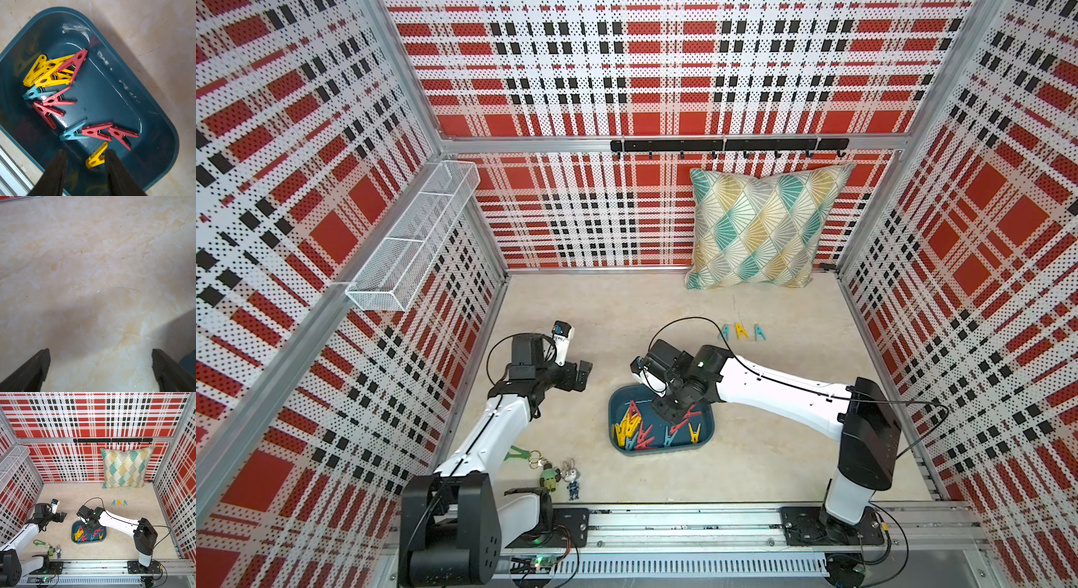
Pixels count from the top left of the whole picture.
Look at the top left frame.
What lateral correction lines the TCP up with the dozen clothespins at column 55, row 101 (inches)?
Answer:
Left 1.9 inches
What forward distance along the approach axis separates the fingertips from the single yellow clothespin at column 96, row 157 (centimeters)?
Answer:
Roughly 7.1 centimeters
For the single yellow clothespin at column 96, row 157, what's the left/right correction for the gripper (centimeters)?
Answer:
Right 2.3 centimeters
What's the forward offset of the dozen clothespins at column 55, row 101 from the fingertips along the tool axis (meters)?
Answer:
Roughly 0.103 meters
